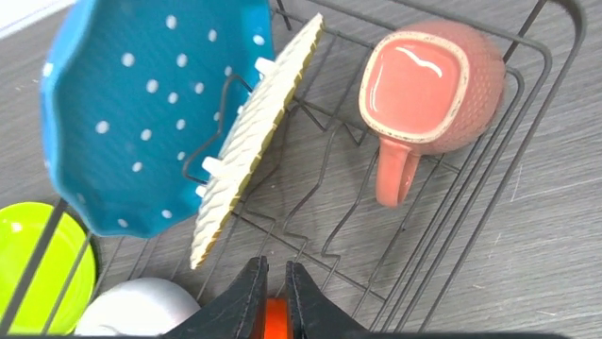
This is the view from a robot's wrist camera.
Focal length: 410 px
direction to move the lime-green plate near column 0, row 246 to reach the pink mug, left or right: right
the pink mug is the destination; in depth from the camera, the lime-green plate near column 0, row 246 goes closer
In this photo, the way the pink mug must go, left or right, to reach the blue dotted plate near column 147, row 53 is left.
